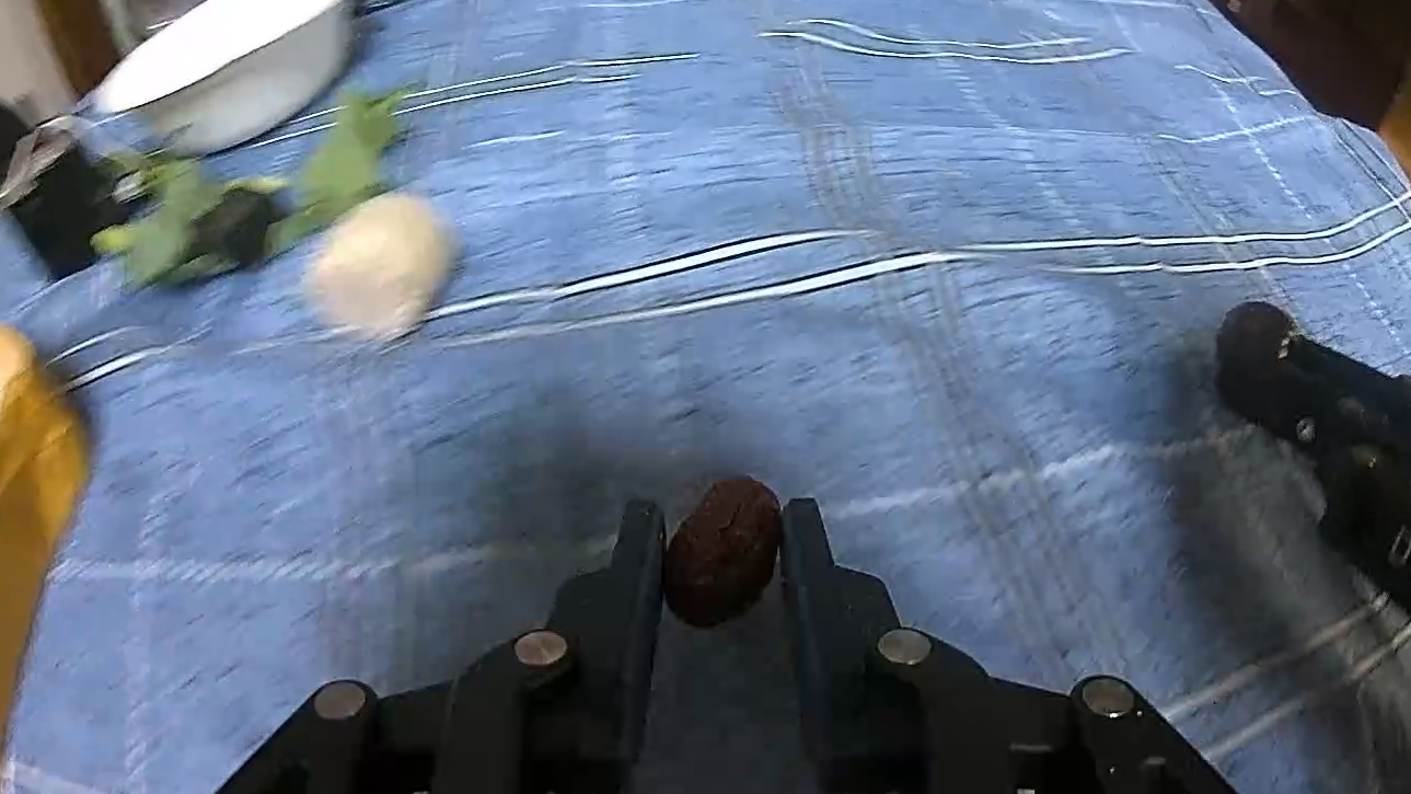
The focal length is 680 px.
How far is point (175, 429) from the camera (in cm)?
15.6
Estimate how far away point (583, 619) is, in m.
0.09
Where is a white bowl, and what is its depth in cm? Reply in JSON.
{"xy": [244, 60], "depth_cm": 21.3}
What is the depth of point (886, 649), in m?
0.08
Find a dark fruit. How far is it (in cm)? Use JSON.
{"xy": [718, 564], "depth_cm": 11.4}
